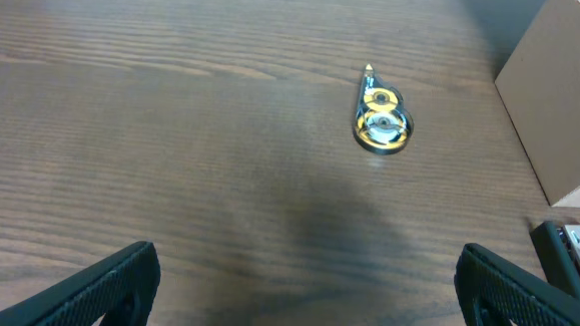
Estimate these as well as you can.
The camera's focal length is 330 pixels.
Operator: Turning the camera which way, left or right, would succeed in moving the tape roller toward the centre of the frame?
[a] left
[b] right
Robot: b
Operator: From the camera's view, which way, right or left, would the tape roller need to slide to meet the gripper?
[a] right
[b] left
Robot: b
